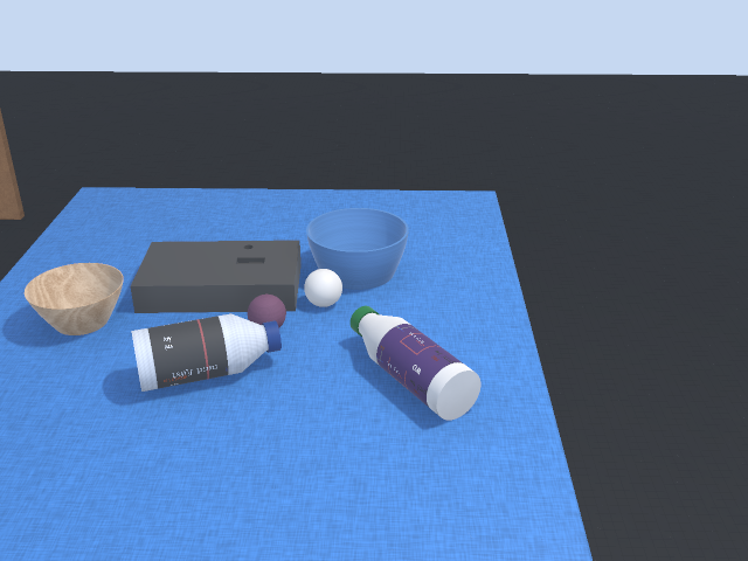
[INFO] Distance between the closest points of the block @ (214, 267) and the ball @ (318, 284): 1.0 centimeters
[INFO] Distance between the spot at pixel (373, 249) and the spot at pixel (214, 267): 20.5 centimeters
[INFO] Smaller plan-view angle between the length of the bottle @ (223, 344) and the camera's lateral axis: 19°
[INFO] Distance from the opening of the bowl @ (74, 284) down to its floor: 4.4 centimeters
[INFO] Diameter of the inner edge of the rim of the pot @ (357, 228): 11.5 centimeters
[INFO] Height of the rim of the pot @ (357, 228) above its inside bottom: 5.2 centimeters
